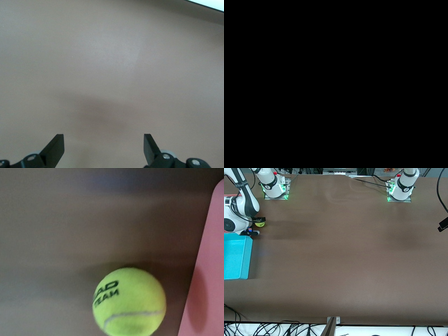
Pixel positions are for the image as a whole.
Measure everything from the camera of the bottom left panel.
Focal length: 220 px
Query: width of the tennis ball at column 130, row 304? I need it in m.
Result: roughly 0.063 m
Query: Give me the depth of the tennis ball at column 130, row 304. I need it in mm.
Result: roughly 167 mm
